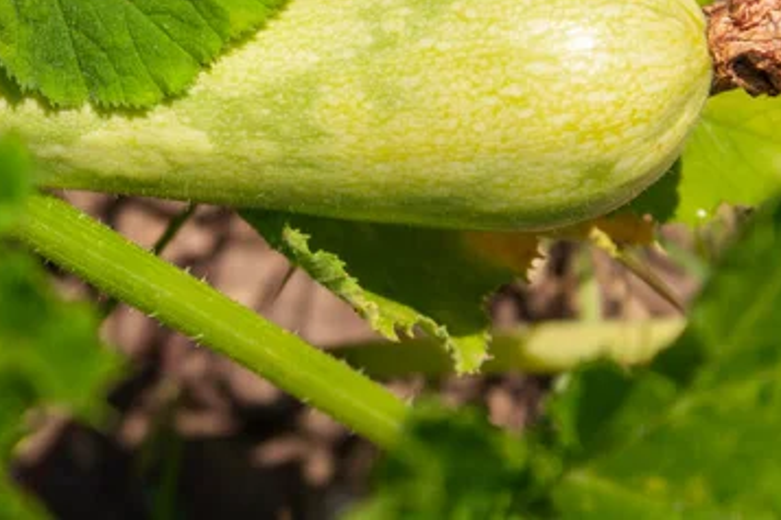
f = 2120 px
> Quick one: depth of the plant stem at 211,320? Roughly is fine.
49 cm
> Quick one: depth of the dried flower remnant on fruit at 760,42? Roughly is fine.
52 cm
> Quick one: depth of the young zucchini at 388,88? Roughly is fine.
51 cm
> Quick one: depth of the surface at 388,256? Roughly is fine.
57 cm
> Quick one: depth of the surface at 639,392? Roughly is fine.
41 cm
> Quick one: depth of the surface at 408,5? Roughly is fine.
51 cm
